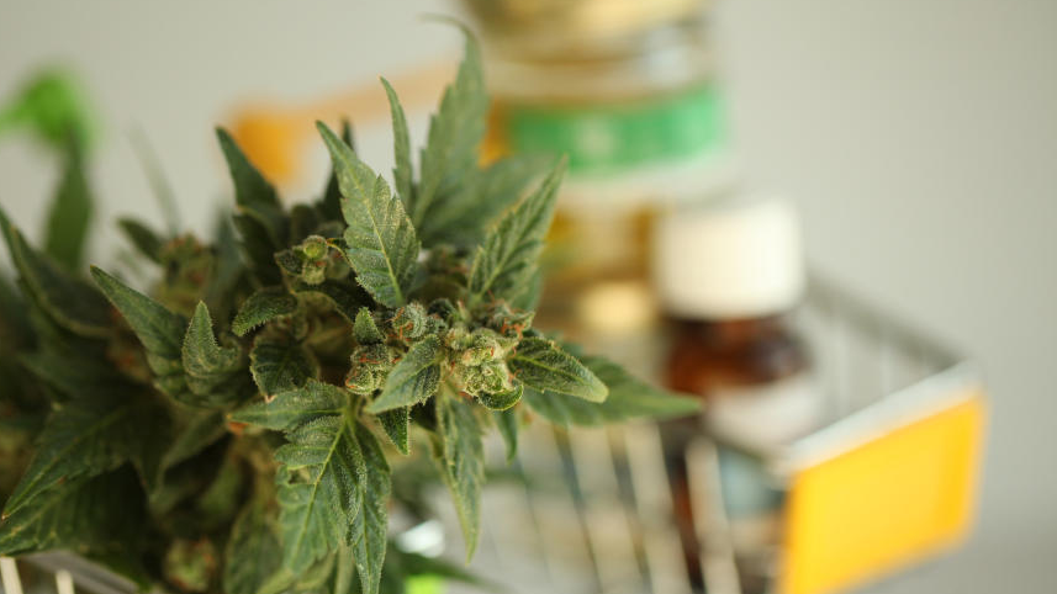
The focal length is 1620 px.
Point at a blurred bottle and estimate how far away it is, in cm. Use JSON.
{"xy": [736, 362], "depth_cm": 27.3}
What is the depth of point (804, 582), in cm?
26.7
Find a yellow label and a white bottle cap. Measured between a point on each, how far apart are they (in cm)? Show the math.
Yellow label: at (882, 507), depth ≈ 27.1 cm
White bottle cap: at (730, 261), depth ≈ 26.9 cm
Offset across the image ≈ 4.8 cm
Depth offset = 27.1 − 26.9 = 0.2 cm
Total distance = √(offset across the image² + depth offset²) = √(4.8² + 0.2²) = 4.8 cm
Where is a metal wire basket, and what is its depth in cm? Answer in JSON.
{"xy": [818, 481], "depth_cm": 25.9}
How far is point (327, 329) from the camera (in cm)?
20.3
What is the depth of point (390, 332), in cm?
19.2
